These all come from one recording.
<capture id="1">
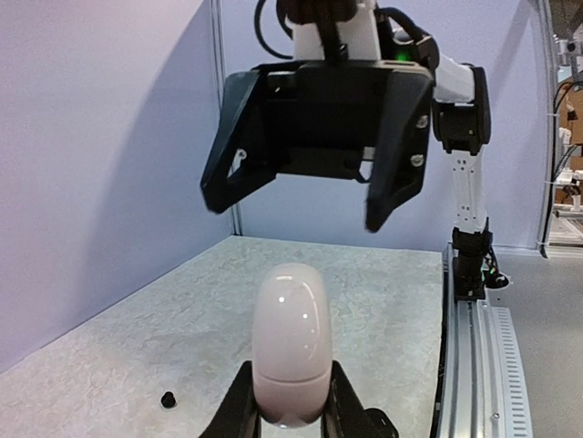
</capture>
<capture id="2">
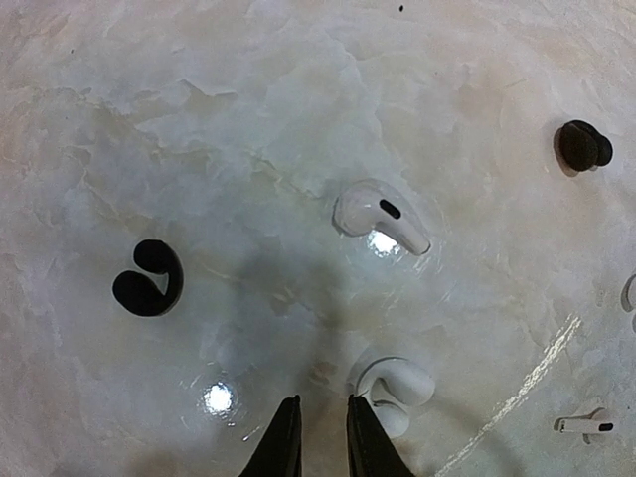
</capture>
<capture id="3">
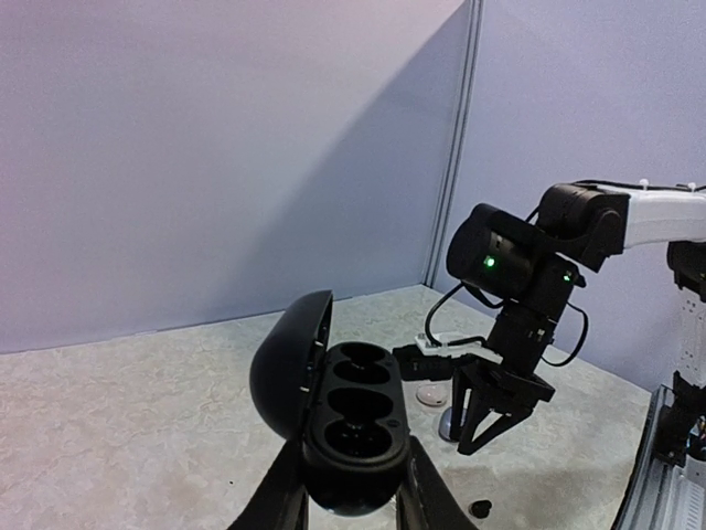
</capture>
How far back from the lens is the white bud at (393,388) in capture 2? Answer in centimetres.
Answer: 10.7 centimeters
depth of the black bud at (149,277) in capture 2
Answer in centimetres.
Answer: 11.5 centimeters
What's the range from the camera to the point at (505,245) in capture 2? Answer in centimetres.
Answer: 11.0 centimeters
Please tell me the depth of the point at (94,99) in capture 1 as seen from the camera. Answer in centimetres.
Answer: 59.9 centimeters
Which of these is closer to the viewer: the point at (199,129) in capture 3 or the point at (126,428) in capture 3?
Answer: the point at (126,428) in capture 3
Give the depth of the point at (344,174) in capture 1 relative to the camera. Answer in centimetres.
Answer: 18.1 centimeters
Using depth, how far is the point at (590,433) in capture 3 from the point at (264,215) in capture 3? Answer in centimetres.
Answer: 70.7 centimeters
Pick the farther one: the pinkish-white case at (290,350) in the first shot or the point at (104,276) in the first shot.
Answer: the point at (104,276) in the first shot
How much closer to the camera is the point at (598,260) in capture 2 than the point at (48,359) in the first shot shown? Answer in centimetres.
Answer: 33.3 centimeters
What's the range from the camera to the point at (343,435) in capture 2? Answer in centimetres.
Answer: 10.6 centimeters
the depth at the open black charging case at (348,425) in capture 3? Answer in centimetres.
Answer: 8.1 centimeters
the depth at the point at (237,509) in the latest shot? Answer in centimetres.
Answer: 31.3 centimeters
